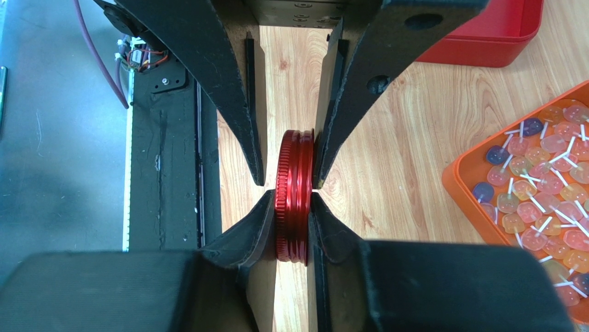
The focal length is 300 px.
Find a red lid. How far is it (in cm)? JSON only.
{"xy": [294, 159], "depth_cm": 12.5}
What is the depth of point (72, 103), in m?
0.55
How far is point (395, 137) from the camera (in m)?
0.39
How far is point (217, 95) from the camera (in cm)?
10.1
